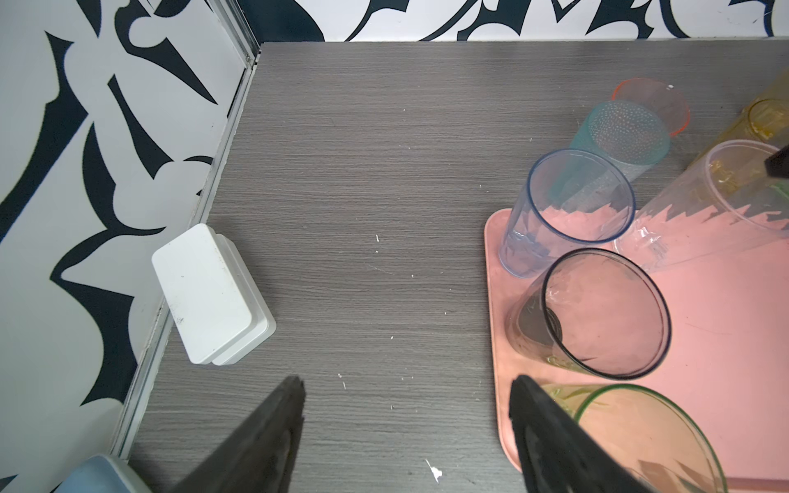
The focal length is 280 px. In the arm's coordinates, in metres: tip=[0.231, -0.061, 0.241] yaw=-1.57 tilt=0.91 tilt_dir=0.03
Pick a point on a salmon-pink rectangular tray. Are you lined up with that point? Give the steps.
Salmon-pink rectangular tray: pixel (721, 374)
Spot straight below the gripper: (409, 383)
Offset right in the picture ≈ 0.336 m
Offset up in the picture ≈ 0.004 m
Picture right, in the arm's axes = (cos(yaw), sin(yaw)) = (cos(-1.57), sin(-1.57)) = (0.001, -1.000)
Picture up, in the arm's axes = (-sin(yaw), cos(yaw)) = (1.000, 0.001)
Move = offset right × picture right + offset up × picture up = 0.336 × (0.001, -1.000) + 0.004 × (1.000, 0.001) = (0.004, -0.336) m
Goal = tip + move = (0.231, -0.061) + (0.004, -0.336) = (0.235, -0.397) m
Length of the move = √(0.004² + (-0.336)²) = 0.336 m
Lined up (within 0.02 m)? 0.336 ≥ 0.02, so no
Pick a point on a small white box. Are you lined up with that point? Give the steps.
Small white box: pixel (223, 317)
Spot straight below the gripper: (409, 383)
Offset right in the picture ≈ -0.190 m
Offset up in the picture ≈ 0.059 m
Picture right, in the arm's axes = (cos(yaw), sin(yaw)) = (cos(-1.57), sin(-1.57)) = (0.001, -1.000)
Picture up, in the arm's axes = (-sin(yaw), cos(yaw)) = (1.000, 0.001)
Move = offset right × picture right + offset up × picture up = -0.190 × (0.001, -1.000) + 0.059 × (1.000, 0.001) = (0.059, 0.190) m
Goal = tip + move = (0.231, -0.061) + (0.059, 0.190) = (0.290, 0.129) m
Length of the move = √(0.059² + 0.190²) = 0.199 m
Lined up (within 0.02 m)? 0.199 ≥ 0.02, so no
